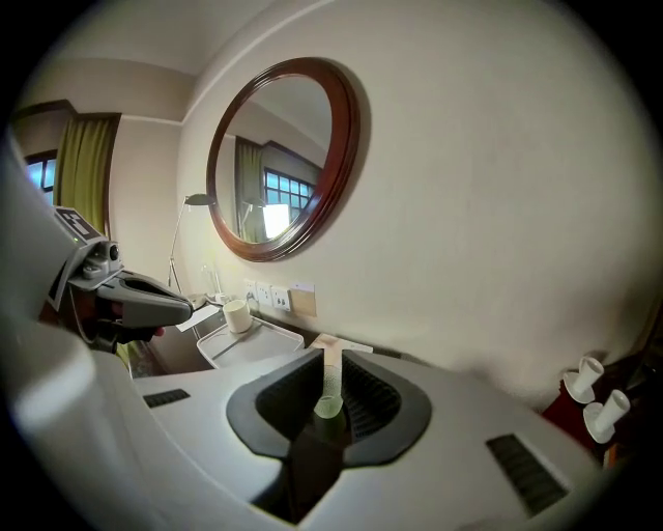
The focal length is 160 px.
measured depth of the spot at column 378, row 260 (centimeters) = 38
nearest pick (the spot at column 336, row 185, the spot at column 314, row 304) = spot at column 336, row 185
camera range to the spot at column 280, row 270 (centimeters) = 54
the spot at column 353, row 266 range from camera (centimeters) = 41
